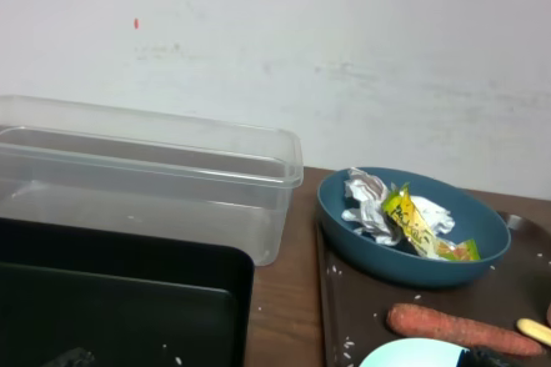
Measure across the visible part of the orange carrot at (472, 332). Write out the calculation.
Actual span ≈ 12.9 cm
Opposite edges: (388, 315), (539, 346)
Span in pixels = √((539 − 388)² + (346 − 315)²) = 154 px
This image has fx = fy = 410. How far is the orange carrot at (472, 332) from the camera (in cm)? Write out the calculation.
Distance from the camera = focal length × actual span / span in pixels = 410 × 12.9 / 154 = 34.3 cm
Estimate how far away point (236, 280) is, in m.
0.349
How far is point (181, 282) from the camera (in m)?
0.353
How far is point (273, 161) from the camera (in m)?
0.451
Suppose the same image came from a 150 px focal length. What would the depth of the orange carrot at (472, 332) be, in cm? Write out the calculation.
Distance from the camera = focal length × actual span / span in pixels = 150 × 12.9 / 154 = 12.6 cm
